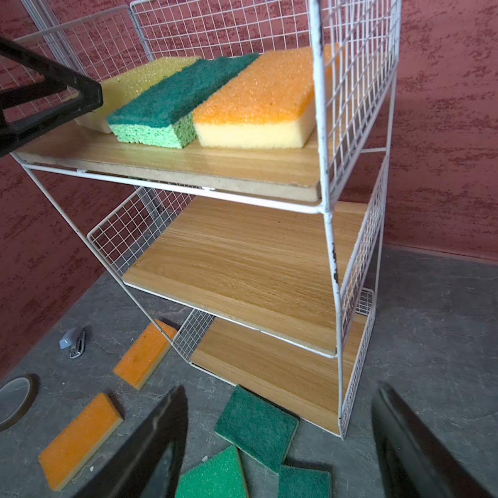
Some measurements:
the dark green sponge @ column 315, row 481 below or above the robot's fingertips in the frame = Below.
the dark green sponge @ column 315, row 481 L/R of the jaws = Right.
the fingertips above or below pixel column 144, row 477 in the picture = Above.
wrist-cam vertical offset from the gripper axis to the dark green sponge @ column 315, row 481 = Down by 34.1 centimeters.
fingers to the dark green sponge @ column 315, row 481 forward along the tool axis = 13.4 centimeters.
